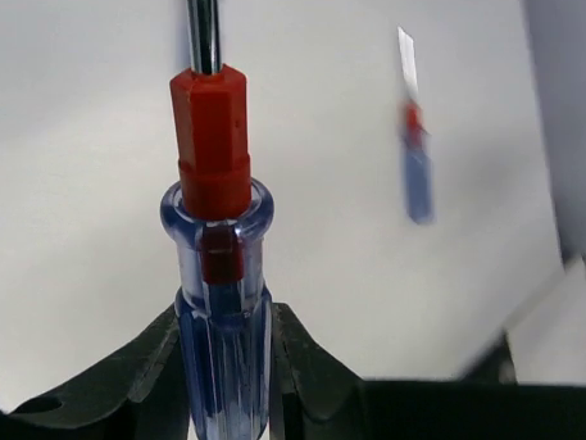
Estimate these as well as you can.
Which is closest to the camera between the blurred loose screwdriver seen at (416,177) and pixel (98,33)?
The nearer to the camera, of the blurred loose screwdriver seen at (416,177) and pixel (98,33), is pixel (98,33).
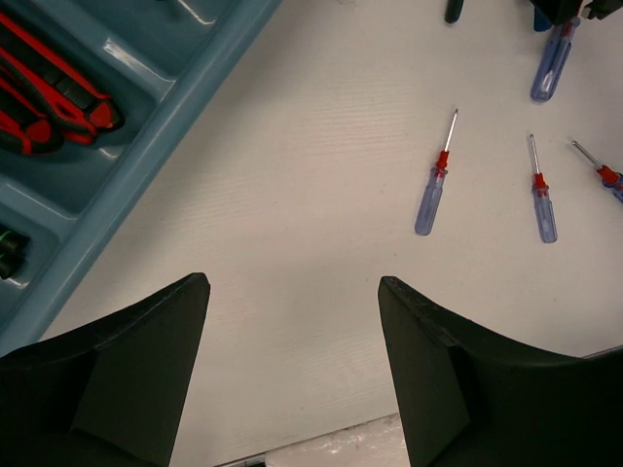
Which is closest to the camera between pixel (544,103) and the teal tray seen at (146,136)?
The nearer to the camera, of pixel (544,103) and the teal tray seen at (146,136), is the teal tray seen at (146,136).
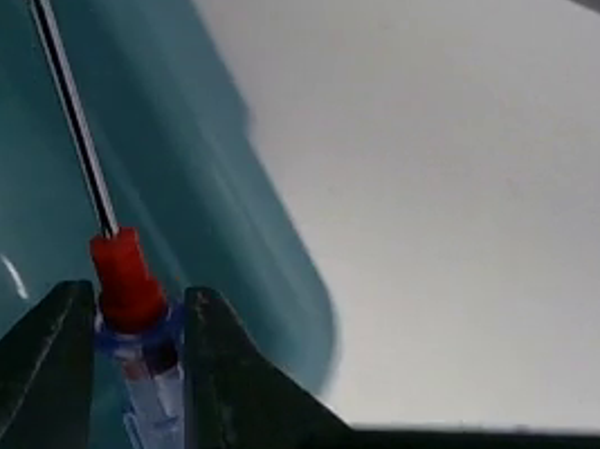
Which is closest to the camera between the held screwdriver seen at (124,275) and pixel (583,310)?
The nearer to the camera, of the held screwdriver seen at (124,275) and pixel (583,310), is the held screwdriver seen at (124,275).
